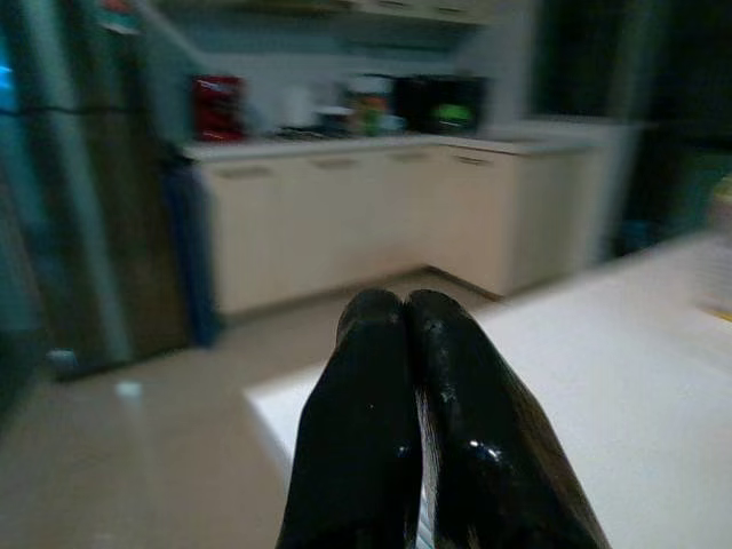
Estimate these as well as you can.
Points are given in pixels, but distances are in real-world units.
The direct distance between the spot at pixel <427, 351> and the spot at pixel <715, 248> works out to 0.48 meters.
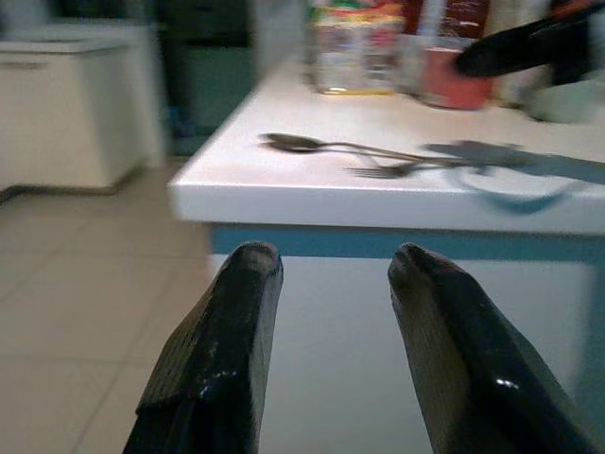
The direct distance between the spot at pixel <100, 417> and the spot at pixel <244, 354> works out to 1.07 meters.
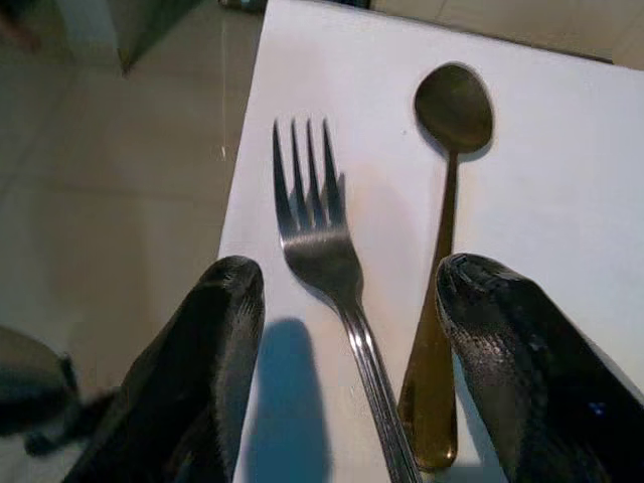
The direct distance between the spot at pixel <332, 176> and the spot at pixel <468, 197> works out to 0.06 meters.
